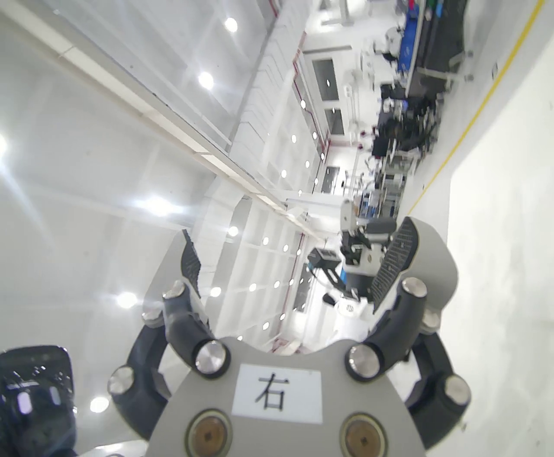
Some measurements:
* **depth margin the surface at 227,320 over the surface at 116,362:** 1.53 metres
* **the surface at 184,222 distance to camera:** 3.84 metres
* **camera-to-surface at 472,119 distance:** 2.25 metres
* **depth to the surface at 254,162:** 4.45 metres
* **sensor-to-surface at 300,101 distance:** 5.95 metres
